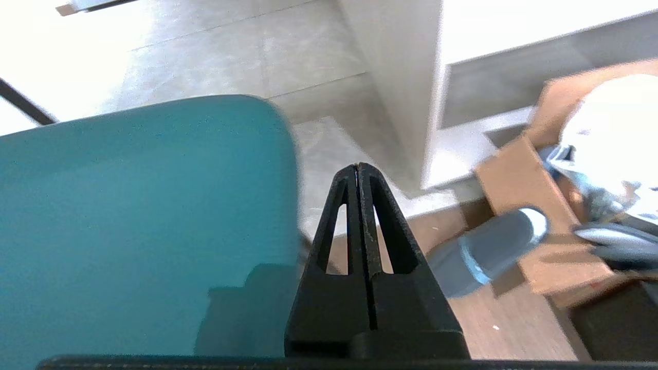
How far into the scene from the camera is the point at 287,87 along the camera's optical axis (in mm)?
1250

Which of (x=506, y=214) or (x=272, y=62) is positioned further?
(x=272, y=62)

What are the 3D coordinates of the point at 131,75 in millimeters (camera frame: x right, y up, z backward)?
(-916, 507, -1501)

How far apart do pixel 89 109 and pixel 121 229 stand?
60.20 inches

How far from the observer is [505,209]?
68.8 cm

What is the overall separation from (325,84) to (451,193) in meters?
0.622

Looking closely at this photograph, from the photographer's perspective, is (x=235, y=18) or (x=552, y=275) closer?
(x=552, y=275)

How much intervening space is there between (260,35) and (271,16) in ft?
0.435

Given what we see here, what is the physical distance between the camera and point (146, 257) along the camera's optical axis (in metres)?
0.211

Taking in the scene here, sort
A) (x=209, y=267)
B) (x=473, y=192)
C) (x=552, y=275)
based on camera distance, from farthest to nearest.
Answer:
(x=473, y=192) > (x=552, y=275) > (x=209, y=267)

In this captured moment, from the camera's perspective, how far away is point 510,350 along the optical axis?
2.165 ft

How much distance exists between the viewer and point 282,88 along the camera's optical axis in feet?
4.106

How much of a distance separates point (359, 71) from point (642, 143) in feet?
2.830

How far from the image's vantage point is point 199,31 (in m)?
1.571

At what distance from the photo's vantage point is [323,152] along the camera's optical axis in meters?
1.039

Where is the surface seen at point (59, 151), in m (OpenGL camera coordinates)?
(-0.220, 0.028, -0.265)

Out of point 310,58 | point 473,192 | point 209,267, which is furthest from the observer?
point 310,58

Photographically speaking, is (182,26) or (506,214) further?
(182,26)

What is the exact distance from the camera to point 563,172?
2.000ft

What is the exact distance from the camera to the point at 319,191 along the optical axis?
95.6 centimetres

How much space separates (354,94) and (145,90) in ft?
3.061

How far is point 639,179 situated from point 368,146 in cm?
63.1

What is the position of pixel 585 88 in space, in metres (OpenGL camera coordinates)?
(0.442, 0.169, -0.569)
